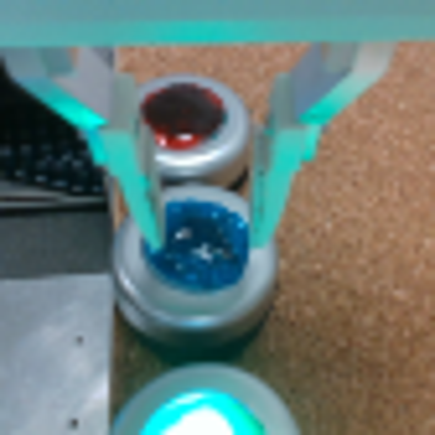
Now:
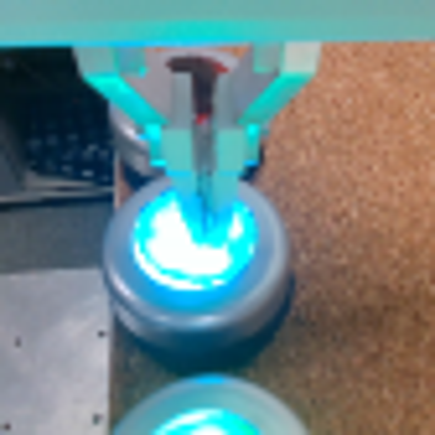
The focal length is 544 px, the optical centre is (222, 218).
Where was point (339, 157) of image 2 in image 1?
[315, 177]
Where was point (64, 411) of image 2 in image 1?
[41, 417]
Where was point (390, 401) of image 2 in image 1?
[358, 389]
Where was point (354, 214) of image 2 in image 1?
[328, 228]
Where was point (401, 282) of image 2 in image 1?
[369, 287]
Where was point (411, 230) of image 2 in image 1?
[377, 242]
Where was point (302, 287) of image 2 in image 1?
[283, 291]
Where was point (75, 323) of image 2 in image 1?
[53, 331]
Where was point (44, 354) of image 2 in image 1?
[21, 361]
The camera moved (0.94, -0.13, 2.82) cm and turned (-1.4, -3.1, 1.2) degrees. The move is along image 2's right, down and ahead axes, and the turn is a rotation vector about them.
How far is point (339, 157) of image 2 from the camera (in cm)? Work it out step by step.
Match in image 1: (315, 177)
Lens distortion: small
Without the rotation = (315, 177) rotated by (1.4, 3.1, -1.2) degrees = (345, 161)
Parallax in x = 345 - 339 = 6 px, too small to triangulate
Depth ≈ 25.9 cm
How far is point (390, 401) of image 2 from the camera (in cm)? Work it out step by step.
Match in image 1: (358, 389)
Lens distortion: small
Without the rotation = (358, 389) rotated by (1.4, 3.1, -1.2) degrees = (392, 374)
Parallax in y = 374 - 401 = -27 px
Pixels from centre = 374 - 218 = 156 px
Depth = (focal length × move down - pixels from centre × move ahead) / parallax = (544 × (-0.13) - 156 × 2.82) / (-27) = (-70.72 - 439.92) / (-27) = -510.64 / (-27) = 18.9 cm
